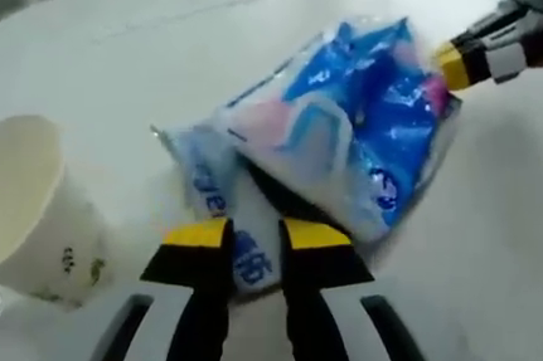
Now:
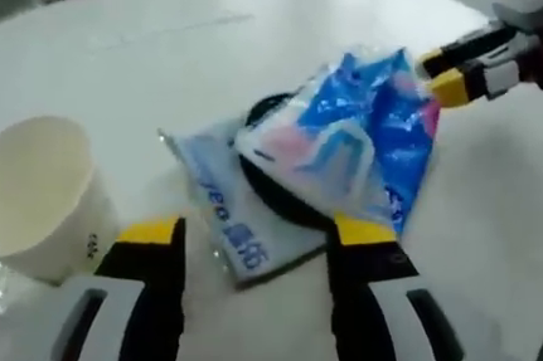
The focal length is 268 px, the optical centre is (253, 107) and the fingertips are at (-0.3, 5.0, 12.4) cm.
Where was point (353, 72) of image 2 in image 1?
[350, 42]
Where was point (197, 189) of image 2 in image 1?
[192, 187]
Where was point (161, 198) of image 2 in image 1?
[156, 199]
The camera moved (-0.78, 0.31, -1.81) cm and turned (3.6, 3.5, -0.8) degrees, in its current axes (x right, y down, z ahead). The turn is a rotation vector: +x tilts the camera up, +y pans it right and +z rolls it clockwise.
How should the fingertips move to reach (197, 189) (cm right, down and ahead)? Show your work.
Match in image 1: (192, 187)
Lens distortion: small
Corrected for the turn = (192, 187) rotated by (-3.6, -3.5, 0.8) degrees = (172, 206)
Shift in x = 172 − 197 = -25 px
Pixels from centre = 172 − 253 = -81 px
Depth = (focal length × move right − pixels from centre × move ahead) / shift = (268 × (-0.78) − (-81) × (-1.81)) / (-25) = (-209.04 − 146.61) / (-25) = -355.65 / (-25) = 14.2 cm
Right of the camera ≈ -3.2 cm
Down from the camera ≈ 4.6 cm
From the fingertips = (right, down, depth) − fingertips = (-3.2, 4.6, 14.2) − (-0.3, 5.0, 12.4) = (-2.9, -0.4, 1.8) cm
Between the fingers? no
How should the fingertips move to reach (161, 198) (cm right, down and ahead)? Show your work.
Match in image 1: (156, 199)
Lens distortion: significant, but it mostly cancels in the depth
Corrected for the turn = (156, 199) rotated by (-3.6, -3.5, 0.8) degrees = (133, 219)
Shift in x = 133 − 161 = -28 px
Pixels from centre = 133 − 253 = -120 px
Depth = (focal length × move right − pixels from centre × move ahead) / shift = (268 × (-0.78) − (-120) × (-1.81)) / (-28) = (-209.04 − 217.2) / (-28) = -426.24 / (-28) = 15.2 cm
Right of the camera ≈ -5.7 cm
Down from the camera ≈ 5.6 cm
From the fingertips = (right, down, depth) − fingertips = (-5.7, 5.6, 15.2) − (-0.3, 5.0, 12.4) = (-5.4, 0.6, 2.8) cm
Between the fingers? no
